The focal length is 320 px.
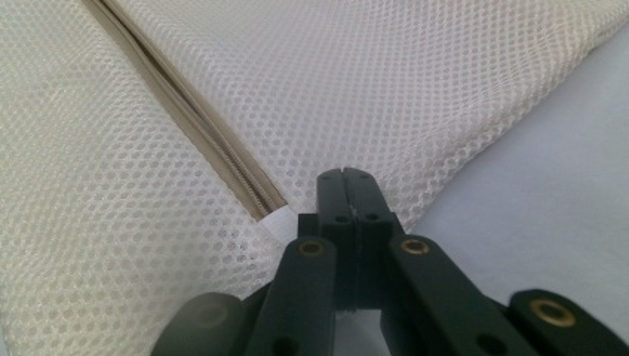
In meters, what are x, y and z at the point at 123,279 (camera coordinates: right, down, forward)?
(-0.049, 0.026, 0.082)

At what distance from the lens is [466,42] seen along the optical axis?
147 mm

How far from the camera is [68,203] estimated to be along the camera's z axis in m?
0.094

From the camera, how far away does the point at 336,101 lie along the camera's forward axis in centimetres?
12.6

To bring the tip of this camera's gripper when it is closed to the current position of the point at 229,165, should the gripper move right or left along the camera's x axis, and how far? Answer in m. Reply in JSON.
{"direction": "left", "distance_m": 0.036}

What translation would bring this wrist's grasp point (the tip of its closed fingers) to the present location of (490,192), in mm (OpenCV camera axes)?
(54, -1, 1)

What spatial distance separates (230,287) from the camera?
0.084 metres

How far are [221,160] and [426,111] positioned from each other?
0.076 metres

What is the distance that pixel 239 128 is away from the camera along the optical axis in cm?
10.9

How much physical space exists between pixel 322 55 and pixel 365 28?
33 millimetres

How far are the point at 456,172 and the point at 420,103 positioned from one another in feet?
0.120

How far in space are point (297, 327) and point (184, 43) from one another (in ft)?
0.446

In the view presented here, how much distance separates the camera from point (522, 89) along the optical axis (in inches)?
4.62

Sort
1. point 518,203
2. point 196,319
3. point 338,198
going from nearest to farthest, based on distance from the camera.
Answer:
point 196,319 < point 338,198 < point 518,203

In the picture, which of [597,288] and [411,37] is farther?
[411,37]

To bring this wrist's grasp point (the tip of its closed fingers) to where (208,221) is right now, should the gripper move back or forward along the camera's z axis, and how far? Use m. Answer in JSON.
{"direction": "back", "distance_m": 0.023}

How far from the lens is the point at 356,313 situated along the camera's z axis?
88 mm

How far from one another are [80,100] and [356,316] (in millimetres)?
132

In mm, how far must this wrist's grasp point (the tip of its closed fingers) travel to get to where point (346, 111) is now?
33

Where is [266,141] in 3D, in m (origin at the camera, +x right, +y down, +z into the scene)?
(-0.015, -0.012, 0.105)

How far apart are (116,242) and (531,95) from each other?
144 millimetres

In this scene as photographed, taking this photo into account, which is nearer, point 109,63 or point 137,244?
point 137,244

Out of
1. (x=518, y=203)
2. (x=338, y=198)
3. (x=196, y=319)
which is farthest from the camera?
(x=518, y=203)

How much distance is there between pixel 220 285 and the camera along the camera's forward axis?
8.3 cm

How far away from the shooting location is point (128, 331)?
0.077 meters

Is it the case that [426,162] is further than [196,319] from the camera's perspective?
Yes

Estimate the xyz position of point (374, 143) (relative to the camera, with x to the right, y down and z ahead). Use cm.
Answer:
(2.1, -1.2, 11.0)
